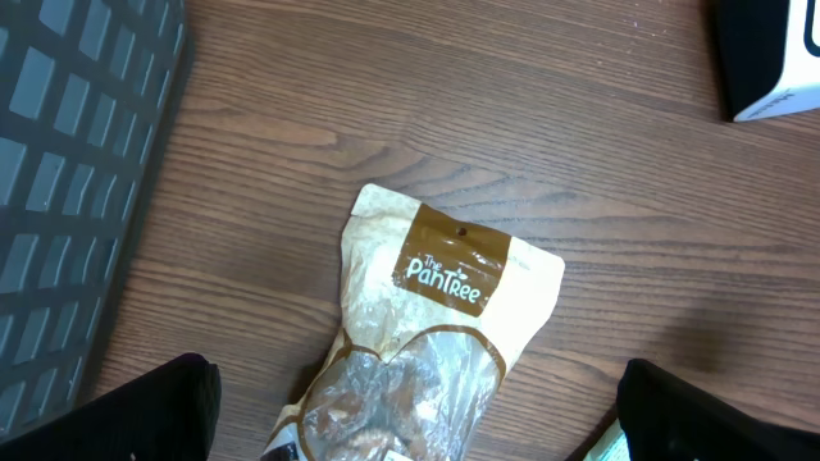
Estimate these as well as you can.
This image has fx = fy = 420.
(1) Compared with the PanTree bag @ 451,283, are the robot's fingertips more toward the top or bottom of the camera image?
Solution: bottom
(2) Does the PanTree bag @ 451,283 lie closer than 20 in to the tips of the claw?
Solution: yes
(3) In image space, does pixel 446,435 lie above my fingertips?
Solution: no
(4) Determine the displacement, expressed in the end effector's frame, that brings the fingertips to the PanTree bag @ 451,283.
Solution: right 1.1 in, then down 3.2 in, then forward 6.4 in
